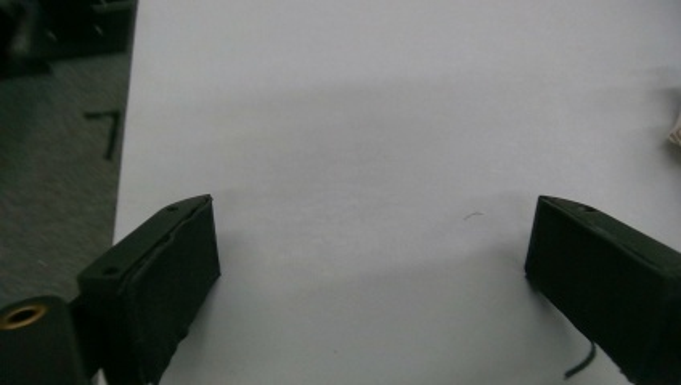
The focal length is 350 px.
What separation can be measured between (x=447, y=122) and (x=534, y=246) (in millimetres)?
54

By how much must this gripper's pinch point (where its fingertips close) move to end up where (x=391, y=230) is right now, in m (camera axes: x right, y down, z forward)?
(0.006, 0.004, -0.007)

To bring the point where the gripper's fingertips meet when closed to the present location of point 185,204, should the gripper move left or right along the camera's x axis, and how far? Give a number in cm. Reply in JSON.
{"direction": "left", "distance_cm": 4.7}

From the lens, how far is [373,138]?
0.12 metres

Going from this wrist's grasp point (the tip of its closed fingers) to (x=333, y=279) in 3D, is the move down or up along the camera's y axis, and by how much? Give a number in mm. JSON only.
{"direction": "down", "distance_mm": 17}

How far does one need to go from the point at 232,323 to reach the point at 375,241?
4.5cm

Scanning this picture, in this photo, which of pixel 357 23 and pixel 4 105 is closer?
pixel 357 23

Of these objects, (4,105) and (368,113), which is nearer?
(368,113)

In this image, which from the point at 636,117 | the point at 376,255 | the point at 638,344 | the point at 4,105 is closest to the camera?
the point at 638,344

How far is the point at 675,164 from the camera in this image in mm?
115

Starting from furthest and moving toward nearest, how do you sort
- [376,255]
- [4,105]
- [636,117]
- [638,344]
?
[4,105] > [636,117] > [376,255] > [638,344]

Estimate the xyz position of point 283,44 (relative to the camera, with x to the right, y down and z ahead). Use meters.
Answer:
(-0.023, -0.060, 0.140)

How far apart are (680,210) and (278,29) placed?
154 millimetres

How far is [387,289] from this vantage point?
99mm

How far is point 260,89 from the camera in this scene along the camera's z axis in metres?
0.13

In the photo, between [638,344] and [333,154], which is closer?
[638,344]

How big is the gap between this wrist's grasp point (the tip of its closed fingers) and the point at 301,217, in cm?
2.2

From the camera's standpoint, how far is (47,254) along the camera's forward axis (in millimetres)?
711

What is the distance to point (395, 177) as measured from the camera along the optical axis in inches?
4.48

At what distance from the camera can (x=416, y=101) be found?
12.7 centimetres

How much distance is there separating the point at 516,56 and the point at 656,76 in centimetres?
5.2

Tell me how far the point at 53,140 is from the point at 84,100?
0.13 m

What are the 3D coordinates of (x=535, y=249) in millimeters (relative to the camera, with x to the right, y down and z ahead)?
(48, 14, 86)

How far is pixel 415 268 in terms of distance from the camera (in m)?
0.10

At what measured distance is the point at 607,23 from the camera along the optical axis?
144 mm

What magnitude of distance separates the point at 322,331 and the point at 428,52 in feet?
0.36

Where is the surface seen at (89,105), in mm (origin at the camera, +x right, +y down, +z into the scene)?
(-635, -222, 872)
